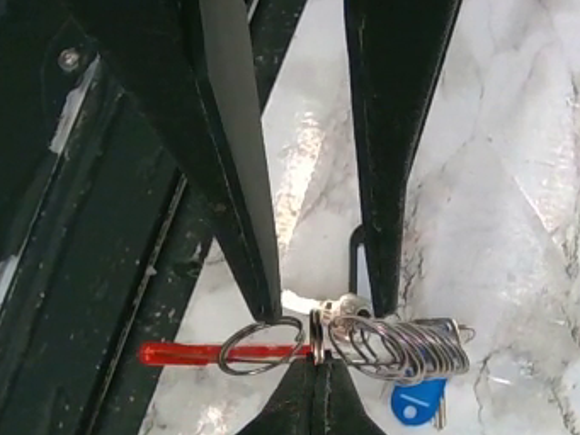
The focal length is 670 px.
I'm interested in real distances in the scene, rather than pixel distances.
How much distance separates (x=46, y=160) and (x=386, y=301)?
273 millimetres

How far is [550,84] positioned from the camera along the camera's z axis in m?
0.330

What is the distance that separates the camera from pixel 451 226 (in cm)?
32.4

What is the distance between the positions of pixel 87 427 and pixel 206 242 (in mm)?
112

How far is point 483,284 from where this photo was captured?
315 mm

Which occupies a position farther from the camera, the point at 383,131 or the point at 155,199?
the point at 155,199

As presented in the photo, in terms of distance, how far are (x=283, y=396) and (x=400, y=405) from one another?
205 millimetres

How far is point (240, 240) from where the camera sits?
0.131 meters

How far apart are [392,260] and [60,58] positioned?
11.58 inches

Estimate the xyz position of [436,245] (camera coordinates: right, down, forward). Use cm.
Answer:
(7.2, 1.4, 32.3)

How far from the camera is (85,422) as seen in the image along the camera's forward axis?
33.8 centimetres

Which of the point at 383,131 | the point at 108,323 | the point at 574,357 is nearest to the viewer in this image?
the point at 383,131

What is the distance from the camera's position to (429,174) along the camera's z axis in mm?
331

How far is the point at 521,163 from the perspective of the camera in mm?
324

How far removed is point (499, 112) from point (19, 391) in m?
0.281

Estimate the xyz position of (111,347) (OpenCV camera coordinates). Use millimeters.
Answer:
(-91, 67, 344)

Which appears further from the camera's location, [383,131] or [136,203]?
[136,203]

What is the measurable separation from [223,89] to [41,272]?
26.7cm

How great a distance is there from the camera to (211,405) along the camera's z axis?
1.067 ft

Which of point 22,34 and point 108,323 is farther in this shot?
point 22,34

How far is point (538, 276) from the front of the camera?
312 millimetres

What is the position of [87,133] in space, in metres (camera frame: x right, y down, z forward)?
(-0.105, -0.043, 0.364)

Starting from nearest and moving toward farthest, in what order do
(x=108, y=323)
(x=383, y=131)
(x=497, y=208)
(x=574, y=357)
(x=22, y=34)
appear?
1. (x=383, y=131)
2. (x=574, y=357)
3. (x=497, y=208)
4. (x=108, y=323)
5. (x=22, y=34)
